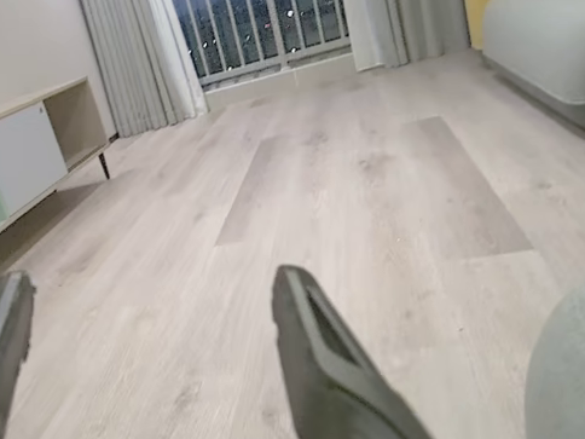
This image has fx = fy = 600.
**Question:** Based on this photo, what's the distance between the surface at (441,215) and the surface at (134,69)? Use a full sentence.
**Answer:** The surface at (134,69) lies at a distance from the surface at (441,215) of about 266 centimetres.

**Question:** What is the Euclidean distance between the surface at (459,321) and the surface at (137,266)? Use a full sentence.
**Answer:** Measured in 3D, the distance from the surface at (459,321) to the surface at (137,266) is 89 centimetres.

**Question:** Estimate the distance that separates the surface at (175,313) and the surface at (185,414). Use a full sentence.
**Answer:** A string stretched from the surface at (175,313) to the surface at (185,414) would measure 37 centimetres.

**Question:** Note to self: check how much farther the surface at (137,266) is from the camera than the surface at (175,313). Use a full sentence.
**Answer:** The depth of the surface at (137,266) exceeds that of the surface at (175,313) by 31 centimetres.

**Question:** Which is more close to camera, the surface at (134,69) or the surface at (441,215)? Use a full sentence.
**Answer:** Comparing how far the surface at (134,69) and the surface at (441,215) are from the camera, the nearer is the surface at (441,215).

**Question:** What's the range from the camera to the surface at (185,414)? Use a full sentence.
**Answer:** The distance between the camera and the surface at (185,414) comes out to 103 centimetres.

